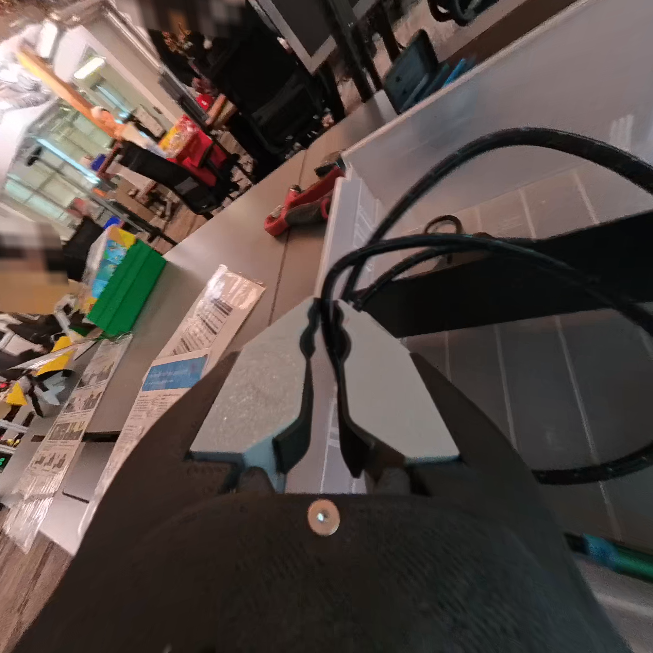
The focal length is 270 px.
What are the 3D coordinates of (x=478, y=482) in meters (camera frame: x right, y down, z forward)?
(0.033, 0.033, 0.059)

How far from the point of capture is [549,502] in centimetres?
14.6

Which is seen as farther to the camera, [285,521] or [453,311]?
[453,311]

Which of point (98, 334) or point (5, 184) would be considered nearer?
point (98, 334)

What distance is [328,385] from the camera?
6.80 inches

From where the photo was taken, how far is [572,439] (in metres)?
0.151

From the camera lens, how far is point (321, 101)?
180.6 cm

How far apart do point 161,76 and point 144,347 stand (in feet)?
6.129

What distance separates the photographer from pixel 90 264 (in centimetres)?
82.0

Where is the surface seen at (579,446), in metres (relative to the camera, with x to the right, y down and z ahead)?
(0.137, 0.065, 0.149)

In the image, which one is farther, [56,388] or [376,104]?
[56,388]

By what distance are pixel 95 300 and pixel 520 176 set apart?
927 mm

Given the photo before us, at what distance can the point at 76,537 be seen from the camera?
0.429m

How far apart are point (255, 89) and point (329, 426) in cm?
225.2

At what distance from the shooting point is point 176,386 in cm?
45.7

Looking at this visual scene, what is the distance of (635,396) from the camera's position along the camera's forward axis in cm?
14.5

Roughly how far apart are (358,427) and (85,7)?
7530 mm
